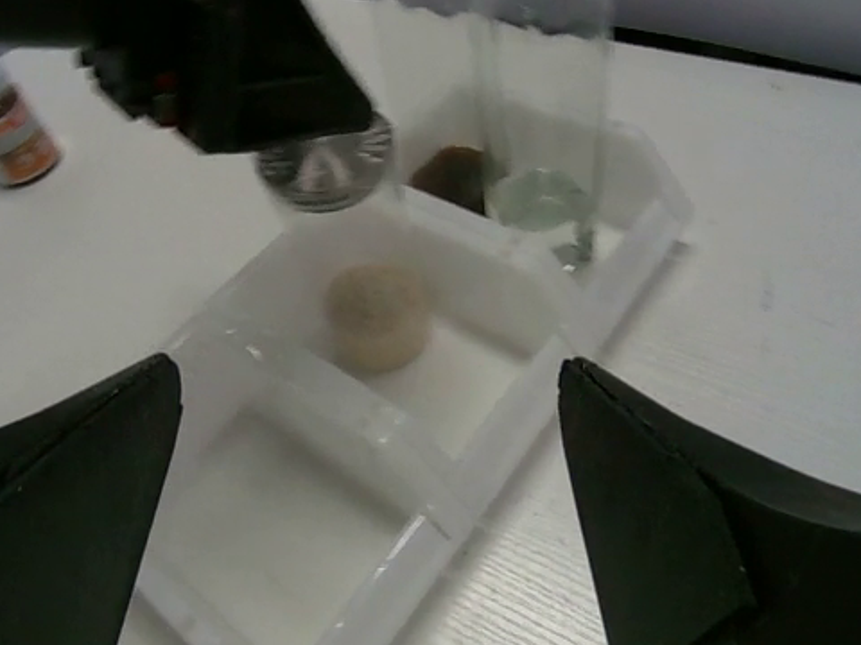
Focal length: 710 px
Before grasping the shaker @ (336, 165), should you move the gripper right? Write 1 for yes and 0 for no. 0
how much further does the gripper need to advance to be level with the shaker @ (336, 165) 17.1 cm
